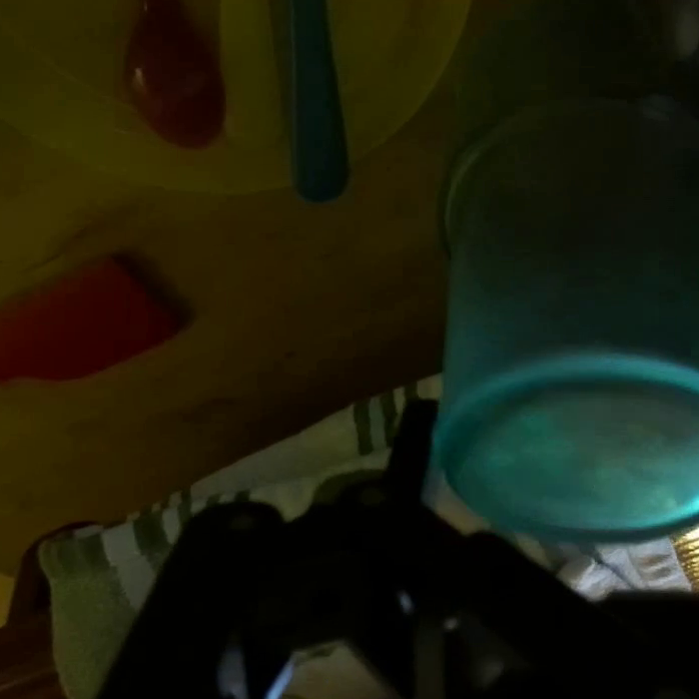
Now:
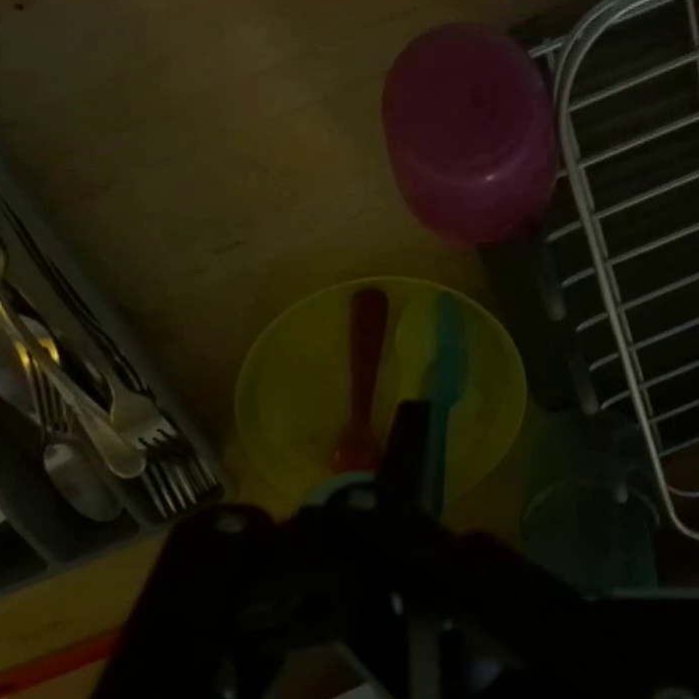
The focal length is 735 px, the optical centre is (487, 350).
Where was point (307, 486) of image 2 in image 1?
[98, 138]
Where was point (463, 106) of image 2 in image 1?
out of view
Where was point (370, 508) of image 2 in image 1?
on the gripper
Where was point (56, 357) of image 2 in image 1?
out of view
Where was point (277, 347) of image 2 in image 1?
out of view
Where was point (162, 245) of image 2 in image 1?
out of view
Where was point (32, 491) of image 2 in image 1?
out of view
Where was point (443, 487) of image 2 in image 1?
[338, 126]
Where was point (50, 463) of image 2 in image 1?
out of view
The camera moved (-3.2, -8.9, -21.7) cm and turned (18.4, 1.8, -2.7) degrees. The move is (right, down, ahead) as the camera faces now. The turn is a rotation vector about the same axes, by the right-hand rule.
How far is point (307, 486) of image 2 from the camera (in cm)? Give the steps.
Match in image 1: (98, 138)
Lens distortion: small
Without the rotation = (98, 138) rotated by (-18.4, -1.8, 2.7) degrees = (90, 360)
Disparity in x = 90 - 307 = -217 px
Pixels from centre = 90 - 487 = -397 px
Depth = (focal length * move right - pixels from centre * move ahead) / disparity = (735 * (-3.2) - (-397) * (-21.7)) / (-217) = (-2352 - 8614.9) / (-217) = -10966.9 / (-217) = 50.5 cm
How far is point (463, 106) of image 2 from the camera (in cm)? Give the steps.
Match in image 1: out of view, so can't triangulate
Estimated depth: about 25.7 cm
